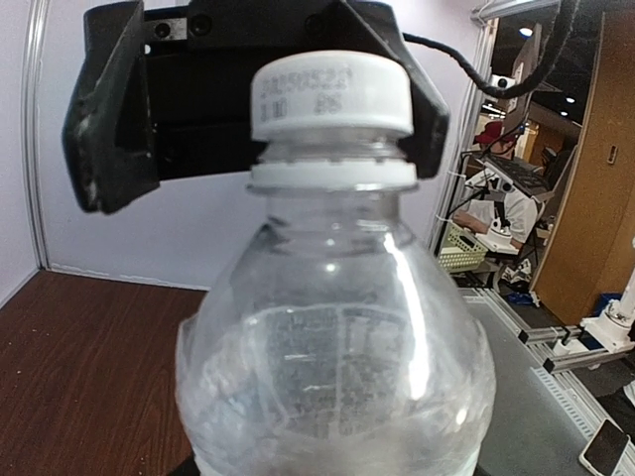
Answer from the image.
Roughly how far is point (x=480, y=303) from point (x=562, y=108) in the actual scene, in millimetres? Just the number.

3838

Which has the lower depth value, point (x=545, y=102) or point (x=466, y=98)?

point (x=466, y=98)

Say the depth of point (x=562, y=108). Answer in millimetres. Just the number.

3150

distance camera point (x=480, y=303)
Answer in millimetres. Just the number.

868

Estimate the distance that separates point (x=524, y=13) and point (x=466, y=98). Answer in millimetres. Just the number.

250

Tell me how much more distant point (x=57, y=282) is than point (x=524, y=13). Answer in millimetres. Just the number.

146

